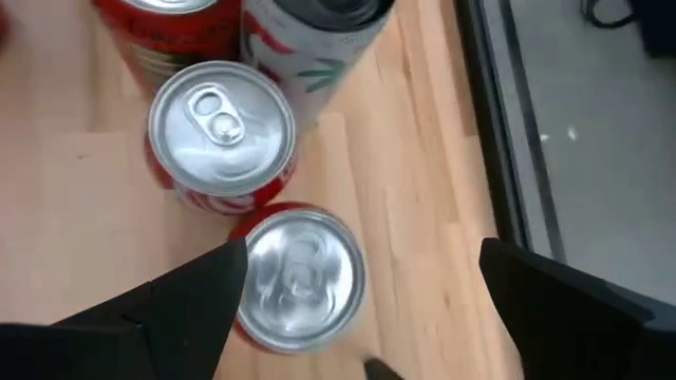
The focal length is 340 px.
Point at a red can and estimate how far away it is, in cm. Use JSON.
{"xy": [172, 33], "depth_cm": 14.4}
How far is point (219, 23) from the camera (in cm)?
14.9
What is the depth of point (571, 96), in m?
1.567
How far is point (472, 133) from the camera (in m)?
0.325
